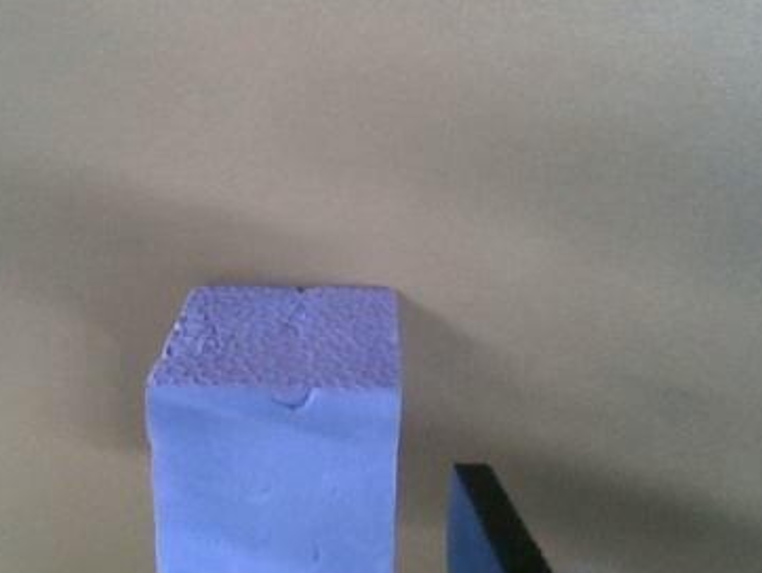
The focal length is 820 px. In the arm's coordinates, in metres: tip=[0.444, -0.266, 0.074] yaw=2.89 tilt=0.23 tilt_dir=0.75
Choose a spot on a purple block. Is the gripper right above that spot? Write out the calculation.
Purple block: pixel (276, 443)
Where the gripper would land: (228, 437)
Gap right in the image ≈ 0.011 m
Gap up in the image ≈ 0.000 m
Image right, in the arm's axes = (cos(yaw), sin(yaw)) = (cos(2.89), sin(2.89)) = (-0.969, 0.249)
Image up, in the arm's axes = (-sin(yaw), cos(yaw)) = (-0.249, -0.969)
Move = gap right · image right + gap up · image up = 0.011 · (-0.969, 0.249) + 0.000 · (-0.249, -0.969) = (-0.011, 0.003) m
Goal = tip + move = (0.444, -0.266) + (-0.011, 0.003) = (0.433, -0.263) m
Length of the move = √((-0.011)² + 0.003²) = 0.011 m
Lined up (within 0.02 m)? 0.011 < 0.02, so yes
